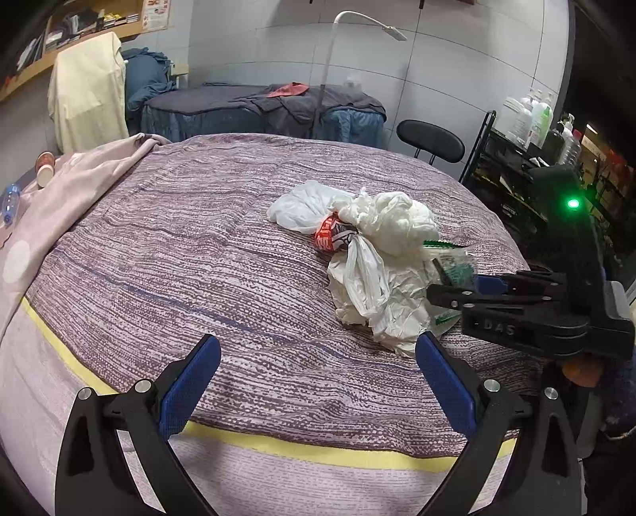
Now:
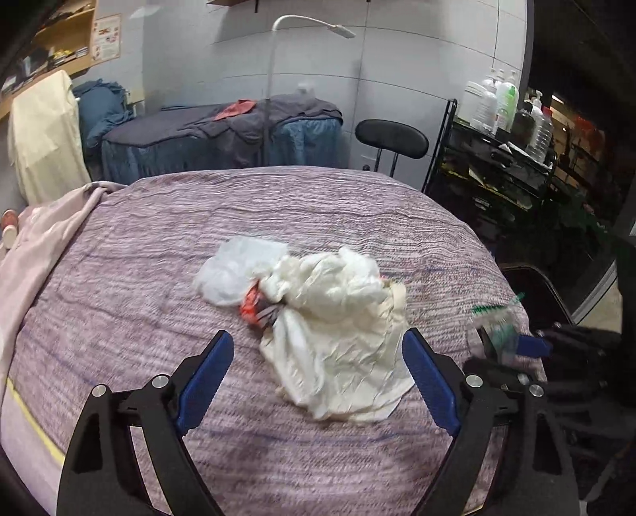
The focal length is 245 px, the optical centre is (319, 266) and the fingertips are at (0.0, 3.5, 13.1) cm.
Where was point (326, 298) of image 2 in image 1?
[397, 226]
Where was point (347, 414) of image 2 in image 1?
[397, 340]
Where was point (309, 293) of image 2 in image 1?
[384, 220]
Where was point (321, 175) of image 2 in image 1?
[376, 153]
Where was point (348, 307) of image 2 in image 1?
[409, 241]
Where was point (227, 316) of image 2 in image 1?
[298, 242]
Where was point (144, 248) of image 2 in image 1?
[209, 186]
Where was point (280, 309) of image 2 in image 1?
[355, 233]
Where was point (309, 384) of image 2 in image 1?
[375, 297]
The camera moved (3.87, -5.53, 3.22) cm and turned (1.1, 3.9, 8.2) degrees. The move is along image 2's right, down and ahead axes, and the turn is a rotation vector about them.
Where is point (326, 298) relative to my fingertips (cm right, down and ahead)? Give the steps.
Match in image 1: (397, 226)
Lens distortion: small
Corrected for the turn = (397, 226) rotated by (-1.1, -3.9, -8.2) degrees = (373, 222)
Parallax in y = 222 - 298 = -76 px
Pixels from centre = 222 - 266 = -44 px
Depth = (focal length * move down - pixels from centre * move ahead) / parallax = (245 * (-5.53) - (-44) * 3.22) / (-76) = (-1354.85 - (-141.68)) / (-76) = -1213.17 / (-76) = 16.0 cm
Right of the camera = (x - centre x) * depth / focal length = (326 - 319) * 16.0 / 245 = 0.5 cm
Down from the camera = (y - centre y) * depth / focal length = (298 - 266) * 16.0 / 245 = 2.1 cm
Offset = (right, down, depth) - fingertips = (0.5, 2.1, 16.0) - (0.0, 3.5, 13.1) = (0.5, -1.4, 2.9) cm
Between the fingers? no
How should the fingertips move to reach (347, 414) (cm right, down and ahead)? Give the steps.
Match in image 1: (397, 340)
Lens distortion: too large to triangulate
Depth: about 15.9 cm
Right of the camera: about 2.1 cm
Down from the camera: about 11.1 cm
Offset = (right, down, depth) - fingertips = (2.1, 11.1, 15.9) - (0.0, 3.5, 13.1) = (2.1, 7.6, 2.8) cm
Between the fingers? no
